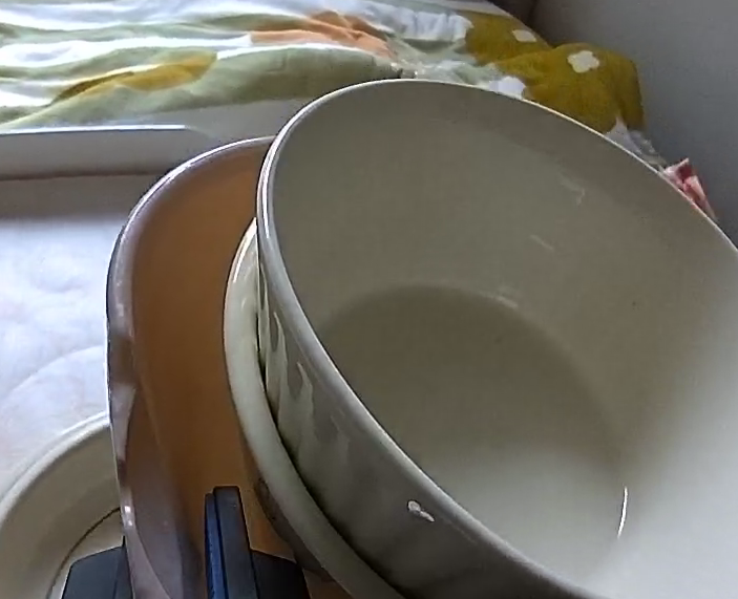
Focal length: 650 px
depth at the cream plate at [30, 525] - 188 millimeters.
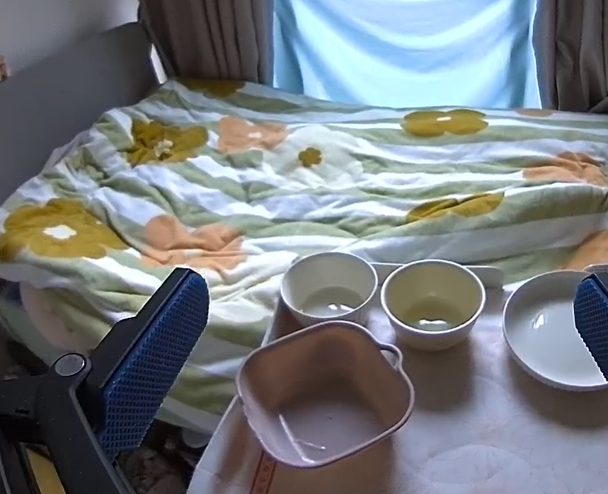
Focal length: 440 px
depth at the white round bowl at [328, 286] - 565 millimeters.
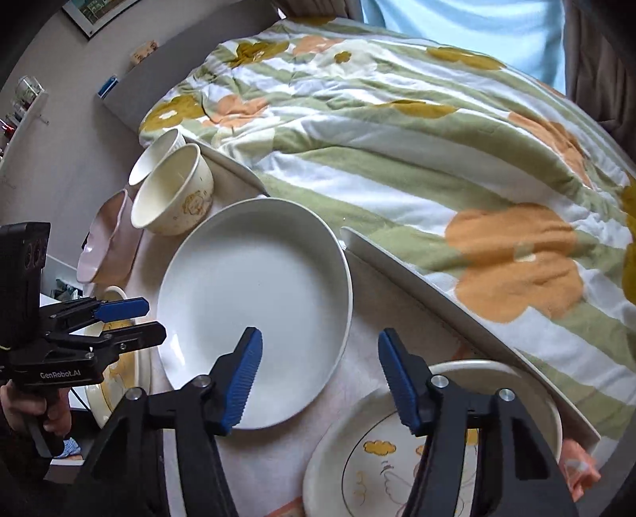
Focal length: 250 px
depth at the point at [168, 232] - 228 millimeters.
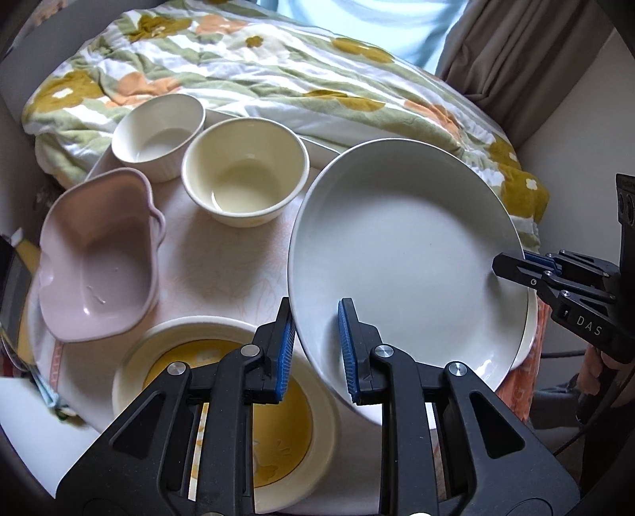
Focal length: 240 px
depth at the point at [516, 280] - 130 millimeters.
